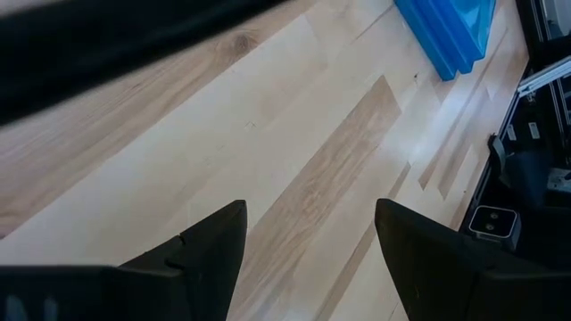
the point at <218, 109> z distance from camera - 17.8 cm
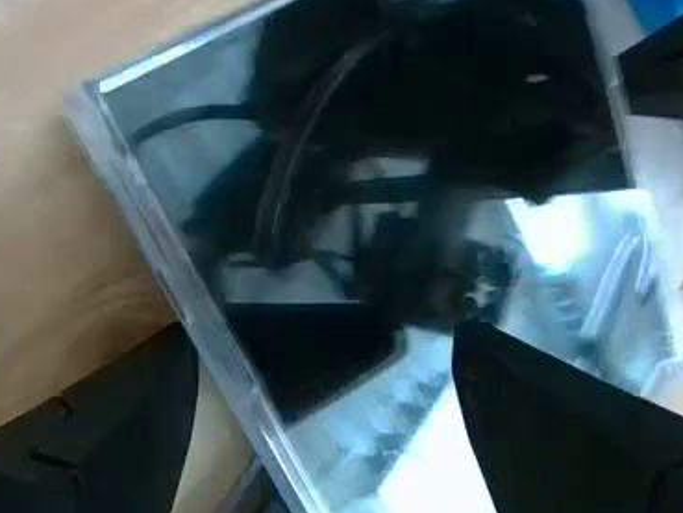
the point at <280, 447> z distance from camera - 10.3 cm
